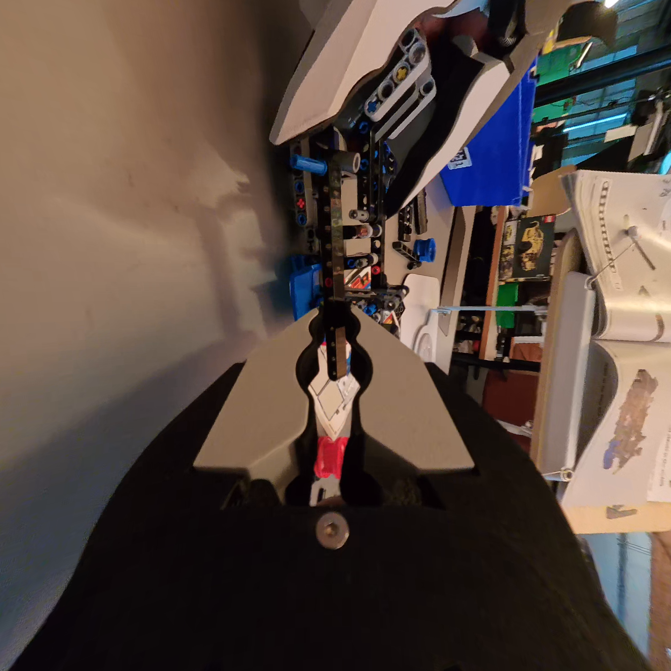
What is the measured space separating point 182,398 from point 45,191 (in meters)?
0.089

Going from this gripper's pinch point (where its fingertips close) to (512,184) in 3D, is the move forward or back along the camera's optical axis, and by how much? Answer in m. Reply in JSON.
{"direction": "forward", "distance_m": 0.249}

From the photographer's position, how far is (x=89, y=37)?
0.309 ft

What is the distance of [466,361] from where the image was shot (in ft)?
4.525

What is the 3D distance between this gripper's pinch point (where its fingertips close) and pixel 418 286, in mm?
257

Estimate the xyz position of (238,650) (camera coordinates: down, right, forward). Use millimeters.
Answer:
(42, -13, 37)

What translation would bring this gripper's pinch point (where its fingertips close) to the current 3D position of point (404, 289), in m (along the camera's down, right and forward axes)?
(-0.016, 0.045, 0.034)

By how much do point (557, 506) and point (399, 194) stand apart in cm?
16.8

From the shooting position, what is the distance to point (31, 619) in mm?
96

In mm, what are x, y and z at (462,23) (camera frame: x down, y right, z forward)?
(-154, 63, 139)

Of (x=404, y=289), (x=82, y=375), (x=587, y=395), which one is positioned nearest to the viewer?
(x=82, y=375)

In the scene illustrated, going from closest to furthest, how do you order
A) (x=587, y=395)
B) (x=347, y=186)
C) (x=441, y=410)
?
(x=441, y=410), (x=347, y=186), (x=587, y=395)

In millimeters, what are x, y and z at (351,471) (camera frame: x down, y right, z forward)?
(108, 13, 223)

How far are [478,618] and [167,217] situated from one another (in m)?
0.151

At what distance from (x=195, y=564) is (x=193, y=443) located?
28 mm

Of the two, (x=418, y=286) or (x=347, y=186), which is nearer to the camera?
(x=347, y=186)

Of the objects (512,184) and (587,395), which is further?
(512,184)

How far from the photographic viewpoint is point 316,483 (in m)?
0.230

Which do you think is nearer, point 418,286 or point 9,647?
point 9,647

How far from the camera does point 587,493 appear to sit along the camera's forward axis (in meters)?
0.287

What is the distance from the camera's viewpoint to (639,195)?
0.956ft

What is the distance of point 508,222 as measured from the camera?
177.5 centimetres

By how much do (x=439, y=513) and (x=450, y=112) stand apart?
185mm

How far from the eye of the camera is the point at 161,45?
0.111 meters

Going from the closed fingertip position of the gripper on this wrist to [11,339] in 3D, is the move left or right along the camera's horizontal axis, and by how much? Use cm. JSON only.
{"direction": "left", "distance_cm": 10.0}

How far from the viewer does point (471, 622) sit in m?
0.040

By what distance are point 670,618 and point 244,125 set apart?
7.496m
